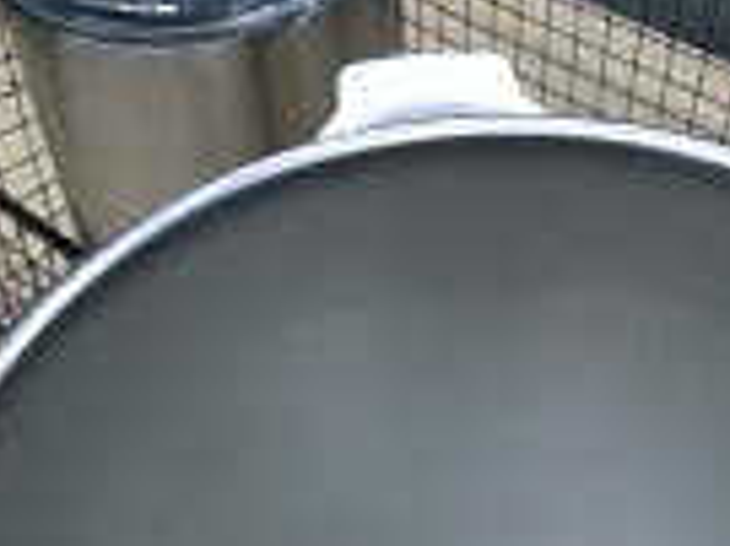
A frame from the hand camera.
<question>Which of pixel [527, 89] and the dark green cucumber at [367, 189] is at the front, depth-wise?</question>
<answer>Not in this picture</answer>
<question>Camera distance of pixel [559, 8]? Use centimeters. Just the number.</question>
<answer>56.6</answer>
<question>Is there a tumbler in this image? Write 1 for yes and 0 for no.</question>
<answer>1</answer>
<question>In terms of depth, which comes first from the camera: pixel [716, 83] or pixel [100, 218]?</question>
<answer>pixel [100, 218]</answer>
